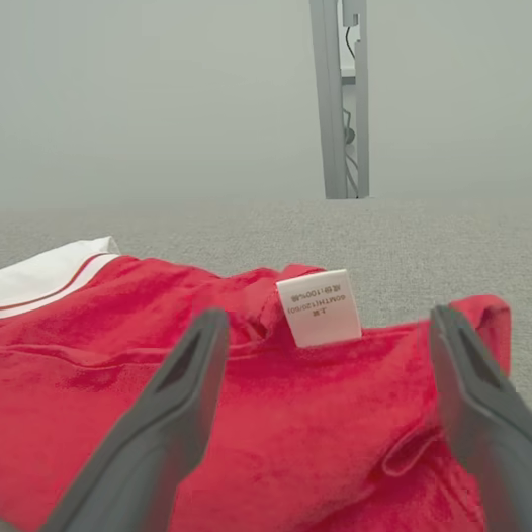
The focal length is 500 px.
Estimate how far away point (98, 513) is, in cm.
6.0
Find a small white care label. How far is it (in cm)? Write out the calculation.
Position in the image: (319, 308)
Edges: (285, 317), (355, 301)
Apparent size = sqrt((355 - 285)**2 + (317 - 301)**2) = 72 px
Actual size ~ 2.5 cm
Distance from the camera = focal length * actual size / apparent size = 500 * 2.5 / 72 = 17.4 cm
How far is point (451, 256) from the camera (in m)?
0.34
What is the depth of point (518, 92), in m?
0.67
